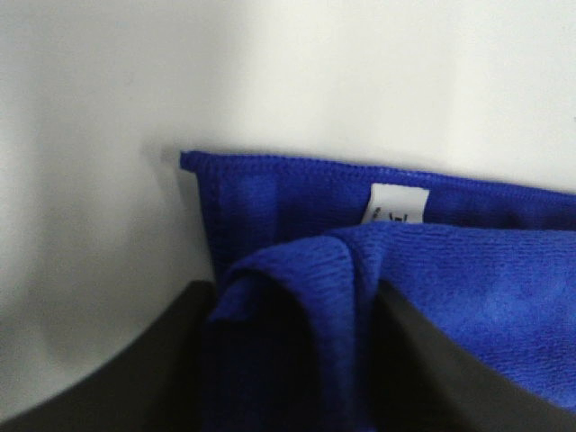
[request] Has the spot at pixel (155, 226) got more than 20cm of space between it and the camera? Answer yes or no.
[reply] no
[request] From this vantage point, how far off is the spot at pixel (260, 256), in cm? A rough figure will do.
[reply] around 9cm
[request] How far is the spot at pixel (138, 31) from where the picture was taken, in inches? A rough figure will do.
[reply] around 4in
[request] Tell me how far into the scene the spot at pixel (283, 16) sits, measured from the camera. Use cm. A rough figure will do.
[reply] around 12cm
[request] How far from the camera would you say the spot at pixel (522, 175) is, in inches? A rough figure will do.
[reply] around 7in
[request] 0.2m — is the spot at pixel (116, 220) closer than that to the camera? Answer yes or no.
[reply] yes
